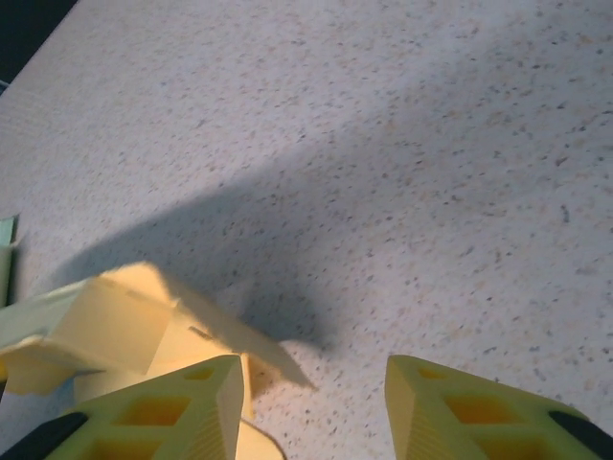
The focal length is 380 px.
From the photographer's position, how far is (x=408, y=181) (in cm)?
20.3

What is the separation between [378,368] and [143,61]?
351 mm

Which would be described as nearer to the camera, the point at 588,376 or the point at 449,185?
the point at 588,376

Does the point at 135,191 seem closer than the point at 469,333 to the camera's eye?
No

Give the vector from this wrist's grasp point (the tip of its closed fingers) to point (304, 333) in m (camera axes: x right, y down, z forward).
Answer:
(-0.004, 0.024, 0.130)

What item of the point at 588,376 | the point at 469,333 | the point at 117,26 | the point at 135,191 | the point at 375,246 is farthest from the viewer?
the point at 117,26

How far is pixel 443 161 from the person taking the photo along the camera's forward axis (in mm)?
194

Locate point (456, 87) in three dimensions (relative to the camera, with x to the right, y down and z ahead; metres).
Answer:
(0.078, -0.077, 0.196)

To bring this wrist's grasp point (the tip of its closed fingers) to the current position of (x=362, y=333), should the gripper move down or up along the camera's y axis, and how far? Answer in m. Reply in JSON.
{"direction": "down", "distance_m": 0.019}

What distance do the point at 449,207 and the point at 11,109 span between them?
0.62 meters

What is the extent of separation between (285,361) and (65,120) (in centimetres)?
40.6

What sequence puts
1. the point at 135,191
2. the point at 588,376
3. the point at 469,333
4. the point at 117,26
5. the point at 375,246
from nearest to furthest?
the point at 588,376, the point at 469,333, the point at 375,246, the point at 135,191, the point at 117,26

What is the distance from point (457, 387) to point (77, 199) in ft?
1.39

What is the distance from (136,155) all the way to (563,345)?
13.62 inches

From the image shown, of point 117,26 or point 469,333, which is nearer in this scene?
point 469,333

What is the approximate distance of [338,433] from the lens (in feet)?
0.66

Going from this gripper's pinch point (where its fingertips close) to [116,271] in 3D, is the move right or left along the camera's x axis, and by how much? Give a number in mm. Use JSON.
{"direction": "left", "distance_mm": 91}

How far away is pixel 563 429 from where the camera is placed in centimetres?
5.7

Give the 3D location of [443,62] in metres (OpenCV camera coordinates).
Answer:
(0.074, -0.093, 0.202)

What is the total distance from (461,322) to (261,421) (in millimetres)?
135

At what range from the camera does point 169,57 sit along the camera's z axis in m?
0.34

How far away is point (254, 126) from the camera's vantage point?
27.0 centimetres

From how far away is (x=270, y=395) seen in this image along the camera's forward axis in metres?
0.23

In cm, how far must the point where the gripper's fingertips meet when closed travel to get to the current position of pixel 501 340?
11.5

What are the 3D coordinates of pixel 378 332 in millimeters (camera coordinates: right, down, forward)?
(38, 52, 199)

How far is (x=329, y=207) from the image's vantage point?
227 mm

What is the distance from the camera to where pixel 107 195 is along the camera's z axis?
35.9cm
